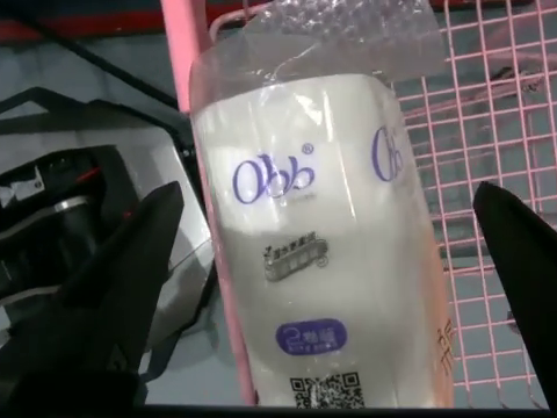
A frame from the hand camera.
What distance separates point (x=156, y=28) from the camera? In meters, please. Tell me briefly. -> The estimated depth of point (x=156, y=28) from the camera is 0.836m.
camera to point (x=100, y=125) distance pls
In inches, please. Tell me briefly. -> The camera sees point (x=100, y=125) at a depth of 26.8in.
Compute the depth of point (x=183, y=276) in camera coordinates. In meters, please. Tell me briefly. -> Along the camera's viewing axis, point (x=183, y=276) is 0.692m out.
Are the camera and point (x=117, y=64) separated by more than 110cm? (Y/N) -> N
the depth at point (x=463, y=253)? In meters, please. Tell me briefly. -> The distance from the camera to point (x=463, y=253) is 0.850m.
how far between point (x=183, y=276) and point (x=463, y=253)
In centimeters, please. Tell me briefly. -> The real-world distance between point (x=183, y=276) and point (x=463, y=253) is approximately 61.4cm.
